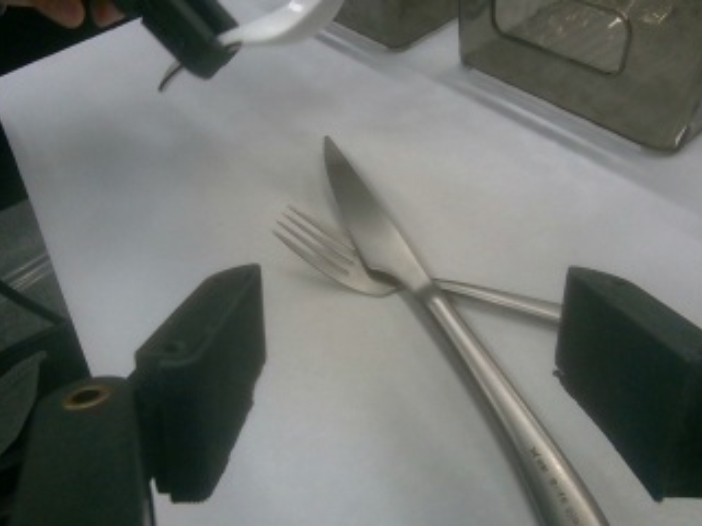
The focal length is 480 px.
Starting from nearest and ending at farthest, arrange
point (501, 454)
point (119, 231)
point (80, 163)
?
point (501, 454) < point (119, 231) < point (80, 163)

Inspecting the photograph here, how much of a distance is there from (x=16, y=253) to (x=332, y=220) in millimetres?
1516

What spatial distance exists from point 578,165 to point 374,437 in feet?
0.553

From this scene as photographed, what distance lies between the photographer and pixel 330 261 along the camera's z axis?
0.760ft

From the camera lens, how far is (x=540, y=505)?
0.492 ft

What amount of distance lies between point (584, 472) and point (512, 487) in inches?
0.96

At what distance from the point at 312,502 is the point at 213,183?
194 millimetres

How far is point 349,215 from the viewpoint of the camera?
245 mm

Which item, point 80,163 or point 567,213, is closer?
point 567,213

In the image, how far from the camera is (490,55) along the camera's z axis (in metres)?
0.287

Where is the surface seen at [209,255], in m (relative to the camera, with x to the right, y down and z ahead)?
(-0.074, -0.004, 0.252)

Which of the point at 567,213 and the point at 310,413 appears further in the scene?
the point at 567,213

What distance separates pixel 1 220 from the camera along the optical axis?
1.530 metres

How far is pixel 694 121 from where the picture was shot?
21.7 centimetres

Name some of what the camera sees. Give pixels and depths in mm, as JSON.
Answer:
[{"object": "knife", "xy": [420, 296], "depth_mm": 205}]

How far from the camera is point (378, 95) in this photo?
31.3 centimetres

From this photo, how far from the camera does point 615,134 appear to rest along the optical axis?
24.6 cm

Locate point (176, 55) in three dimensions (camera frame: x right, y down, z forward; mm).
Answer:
(-87, -104, 242)
